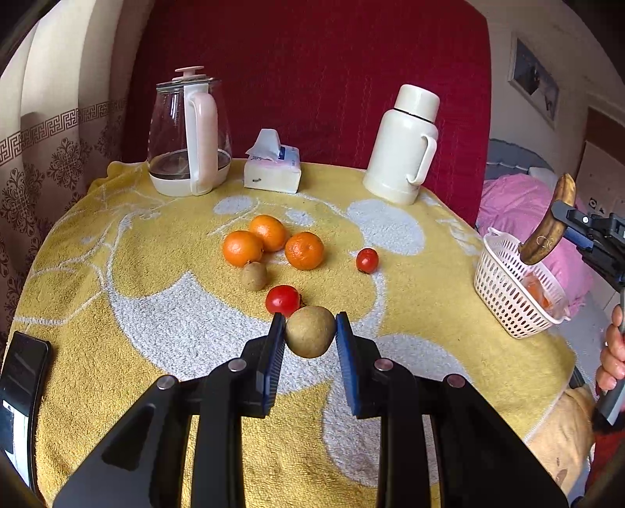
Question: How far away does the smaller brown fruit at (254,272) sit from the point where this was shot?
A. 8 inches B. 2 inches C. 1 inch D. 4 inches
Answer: A

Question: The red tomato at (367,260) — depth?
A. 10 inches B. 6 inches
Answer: A

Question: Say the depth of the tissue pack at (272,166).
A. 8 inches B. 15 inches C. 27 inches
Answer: B

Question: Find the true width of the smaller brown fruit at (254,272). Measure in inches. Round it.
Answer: 1 inch

